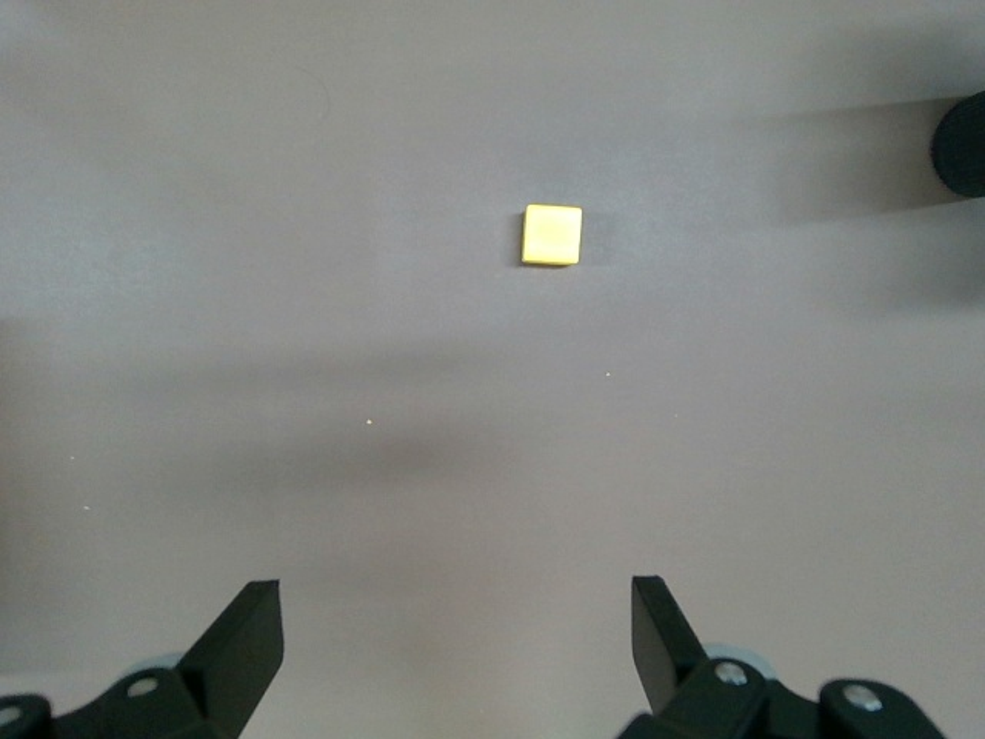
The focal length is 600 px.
the yellow block range from camera: 52.8 centimeters
grip width for the yellow block: 5.1 centimeters
